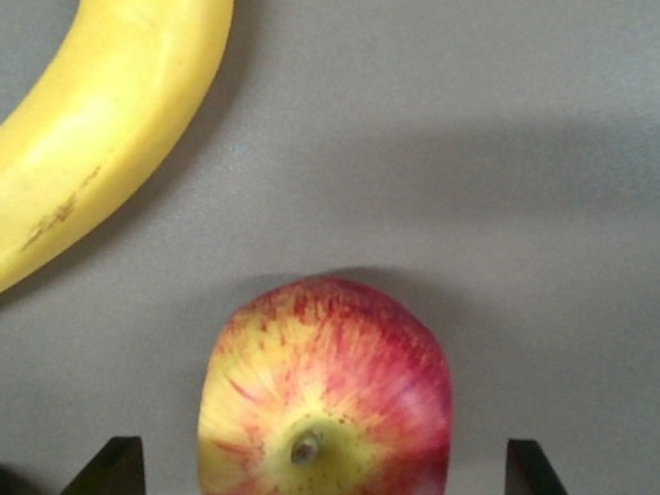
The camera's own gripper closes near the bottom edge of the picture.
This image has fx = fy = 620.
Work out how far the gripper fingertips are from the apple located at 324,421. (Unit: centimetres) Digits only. 3.0
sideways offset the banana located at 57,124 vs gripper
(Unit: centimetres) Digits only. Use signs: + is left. 6.9
